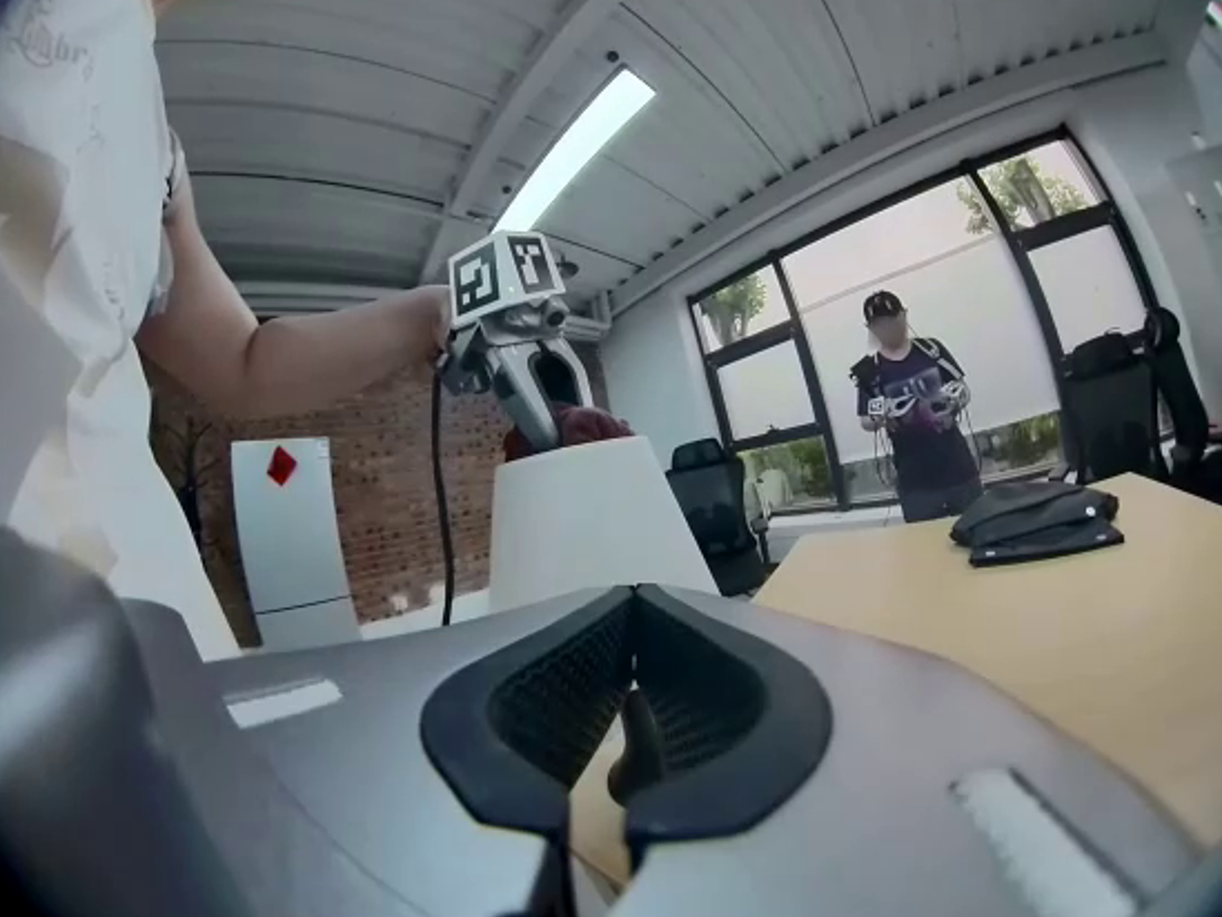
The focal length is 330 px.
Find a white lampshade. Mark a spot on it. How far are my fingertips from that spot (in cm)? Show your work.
Where the fingertips would meet: at (613, 576), depth ≈ 10.7 cm
White lampshade: at (588, 515), depth ≈ 23.3 cm
Forward = object depth - fingertip depth = 23.3 - 10.7 = 12.6 cm
Right of the fingertips ≈ -2.5 cm
Down from the fingertips ≈ 1.6 cm
Straight-line distance = sqrt(forward^2 + right^2 + down^2) = sqrt(12.6^2 + (-2.5)^2 + 1.6^2) = 12.9 cm
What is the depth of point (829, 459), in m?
2.394
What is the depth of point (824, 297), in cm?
239.7
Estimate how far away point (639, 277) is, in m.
3.197
